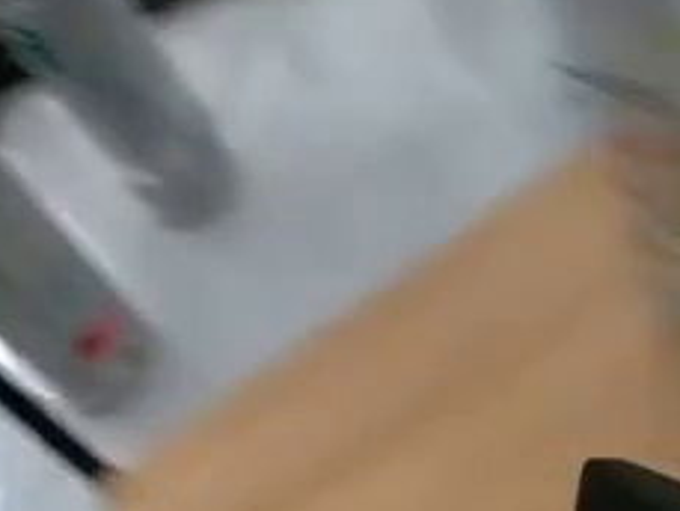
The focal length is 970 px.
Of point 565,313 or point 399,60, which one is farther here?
point 399,60

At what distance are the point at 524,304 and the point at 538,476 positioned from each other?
62 mm

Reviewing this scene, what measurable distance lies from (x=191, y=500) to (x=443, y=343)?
10.0cm

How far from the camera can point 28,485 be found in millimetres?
425

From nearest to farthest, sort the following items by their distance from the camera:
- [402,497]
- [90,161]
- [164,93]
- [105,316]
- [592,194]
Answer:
1. [402,497]
2. [592,194]
3. [105,316]
4. [164,93]
5. [90,161]

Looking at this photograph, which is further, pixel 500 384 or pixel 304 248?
pixel 304 248

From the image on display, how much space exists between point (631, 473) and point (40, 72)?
41.1cm

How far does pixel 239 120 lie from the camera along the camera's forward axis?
546mm

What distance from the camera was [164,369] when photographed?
43.6cm

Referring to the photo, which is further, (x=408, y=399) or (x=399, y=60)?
(x=399, y=60)

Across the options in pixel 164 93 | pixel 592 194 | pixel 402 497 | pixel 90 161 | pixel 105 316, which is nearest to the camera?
pixel 402 497

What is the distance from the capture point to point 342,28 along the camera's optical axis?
0.559 m

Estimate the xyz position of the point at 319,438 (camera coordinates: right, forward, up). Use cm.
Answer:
(-0.7, 31.9, -6.0)

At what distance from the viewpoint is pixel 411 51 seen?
0.516 meters

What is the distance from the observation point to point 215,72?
1.940ft

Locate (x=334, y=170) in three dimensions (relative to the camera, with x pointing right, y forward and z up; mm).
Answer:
(-5, 480, 40)

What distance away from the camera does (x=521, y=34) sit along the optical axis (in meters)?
0.488

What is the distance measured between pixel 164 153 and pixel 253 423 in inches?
7.70

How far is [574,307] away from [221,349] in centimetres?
17.2

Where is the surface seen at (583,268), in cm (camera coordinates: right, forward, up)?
(7.4, 32.2, -0.5)

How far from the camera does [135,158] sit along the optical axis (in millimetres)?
487

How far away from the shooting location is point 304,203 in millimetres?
474

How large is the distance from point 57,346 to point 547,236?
21.2 cm
